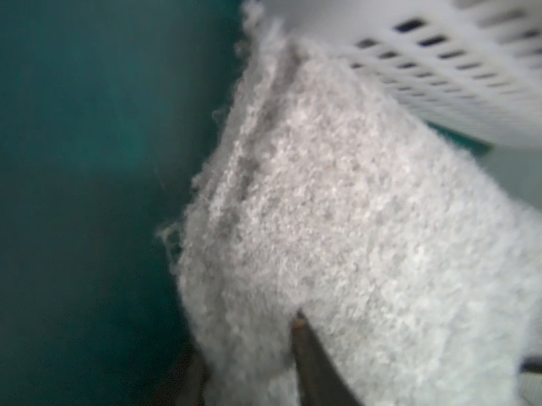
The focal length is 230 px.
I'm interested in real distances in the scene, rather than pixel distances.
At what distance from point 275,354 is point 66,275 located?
3.02 inches

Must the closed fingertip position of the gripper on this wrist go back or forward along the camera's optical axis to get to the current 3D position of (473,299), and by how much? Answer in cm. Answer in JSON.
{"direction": "forward", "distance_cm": 2.1}

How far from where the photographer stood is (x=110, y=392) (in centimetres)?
7.6

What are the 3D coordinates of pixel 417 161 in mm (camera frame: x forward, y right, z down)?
(98, 60, -16)

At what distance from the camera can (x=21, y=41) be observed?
59mm

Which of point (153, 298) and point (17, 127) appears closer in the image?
point (17, 127)

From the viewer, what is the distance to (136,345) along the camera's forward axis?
3.16 inches

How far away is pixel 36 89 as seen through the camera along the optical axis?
6.1 cm

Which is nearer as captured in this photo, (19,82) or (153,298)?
(19,82)

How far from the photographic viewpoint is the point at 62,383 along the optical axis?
7.0 cm

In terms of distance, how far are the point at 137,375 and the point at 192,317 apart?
0.096 ft

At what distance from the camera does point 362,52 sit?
0.074 m

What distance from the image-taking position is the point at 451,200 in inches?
4.21

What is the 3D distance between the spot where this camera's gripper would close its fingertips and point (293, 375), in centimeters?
2.1

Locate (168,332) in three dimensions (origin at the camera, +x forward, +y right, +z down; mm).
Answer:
(86, -39, 47)

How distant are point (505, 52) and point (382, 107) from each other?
33mm

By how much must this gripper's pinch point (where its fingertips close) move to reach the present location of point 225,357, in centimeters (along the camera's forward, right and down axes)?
(-1.4, -1.0, 0.4)

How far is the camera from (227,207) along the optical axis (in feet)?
0.266

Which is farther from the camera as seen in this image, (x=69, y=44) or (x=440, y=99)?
(x=440, y=99)

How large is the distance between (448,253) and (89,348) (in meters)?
0.145

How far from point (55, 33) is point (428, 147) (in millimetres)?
140

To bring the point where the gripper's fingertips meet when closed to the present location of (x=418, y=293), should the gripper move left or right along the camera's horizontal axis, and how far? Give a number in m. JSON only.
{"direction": "right", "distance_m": 0.068}

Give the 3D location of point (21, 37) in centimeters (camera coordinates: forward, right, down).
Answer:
(5.9, -7.1, -4.4)

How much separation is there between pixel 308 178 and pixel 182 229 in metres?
0.051

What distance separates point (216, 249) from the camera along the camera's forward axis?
0.266 ft
